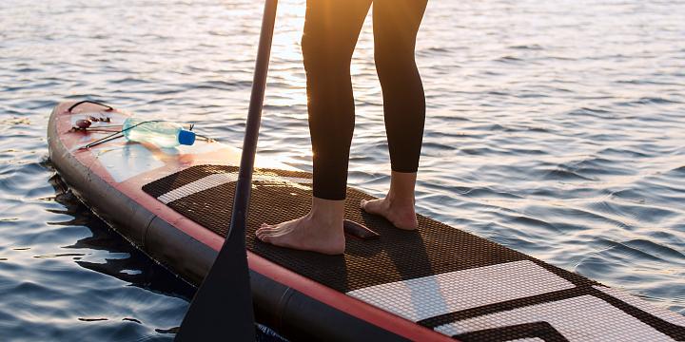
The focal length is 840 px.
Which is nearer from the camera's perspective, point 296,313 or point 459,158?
point 296,313

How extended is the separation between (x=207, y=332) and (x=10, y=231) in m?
2.05

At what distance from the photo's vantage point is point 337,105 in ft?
9.32

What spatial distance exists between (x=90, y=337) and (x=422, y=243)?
130cm

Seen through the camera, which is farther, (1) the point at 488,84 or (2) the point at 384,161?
(1) the point at 488,84

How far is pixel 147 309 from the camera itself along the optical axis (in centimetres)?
338

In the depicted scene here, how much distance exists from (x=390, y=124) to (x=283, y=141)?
307 cm

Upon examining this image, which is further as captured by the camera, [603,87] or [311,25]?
[603,87]

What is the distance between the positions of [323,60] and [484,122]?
427cm

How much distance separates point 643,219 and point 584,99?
352 cm

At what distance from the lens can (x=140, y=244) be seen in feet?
12.4

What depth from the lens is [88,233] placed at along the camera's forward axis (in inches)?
164

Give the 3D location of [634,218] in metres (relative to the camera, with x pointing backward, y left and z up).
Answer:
(-4.57, -1.58, -0.26)

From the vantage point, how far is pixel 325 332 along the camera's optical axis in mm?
2734

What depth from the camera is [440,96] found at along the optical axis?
8.06m

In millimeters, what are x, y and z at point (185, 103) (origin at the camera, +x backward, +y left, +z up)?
(-7562, 1406, 611)

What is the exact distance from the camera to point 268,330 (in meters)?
3.01

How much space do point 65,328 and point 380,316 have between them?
1324mm

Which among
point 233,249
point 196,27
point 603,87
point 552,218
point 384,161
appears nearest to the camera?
point 233,249

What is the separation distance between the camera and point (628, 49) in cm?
1112

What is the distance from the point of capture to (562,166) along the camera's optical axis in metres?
5.54

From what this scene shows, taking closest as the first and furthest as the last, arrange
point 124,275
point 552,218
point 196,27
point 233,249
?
1. point 233,249
2. point 124,275
3. point 552,218
4. point 196,27

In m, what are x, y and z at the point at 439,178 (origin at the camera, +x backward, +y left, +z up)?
(-5.30, -0.61, -0.04)
